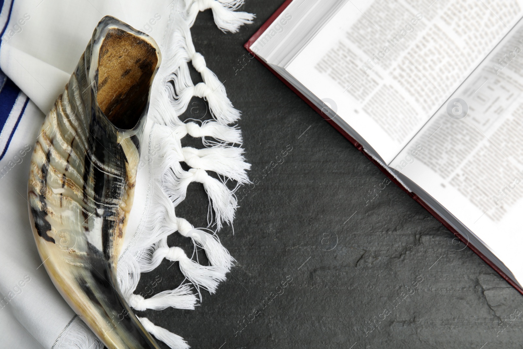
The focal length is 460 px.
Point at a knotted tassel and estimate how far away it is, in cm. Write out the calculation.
Position in the image: (211, 189)
Endpoints: (166, 173), (235, 210)
Size in the image = √((235 − 166)² + (210 − 173)²) = 78 px
Actual size ≈ 5.0 cm
Distance from the camera = focal length × actual size / size in the image = 460 × 5.0 / 78 = 29.5 cm
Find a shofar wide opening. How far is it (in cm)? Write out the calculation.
Position in the image: (124, 76)
Endpoints: (121, 128), (126, 32)
Size in the image = √((126 − 121)² + (128 − 32)²) = 96 px
Actual size ≈ 5.2 cm
Distance from the camera = focal length × actual size / size in the image = 460 × 5.2 / 96 = 24.9 cm
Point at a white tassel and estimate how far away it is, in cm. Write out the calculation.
Position in the image: (204, 92)
Endpoints: (169, 83), (239, 116)
Size in the image = √((239 − 169)² + (116 − 83)²) = 77 px
Actual size ≈ 5.1 cm
Distance from the camera = focal length × actual size / size in the image = 460 × 5.1 / 77 = 30.5 cm
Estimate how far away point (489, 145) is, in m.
0.28
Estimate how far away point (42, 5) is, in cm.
27.6
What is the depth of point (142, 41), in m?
0.24
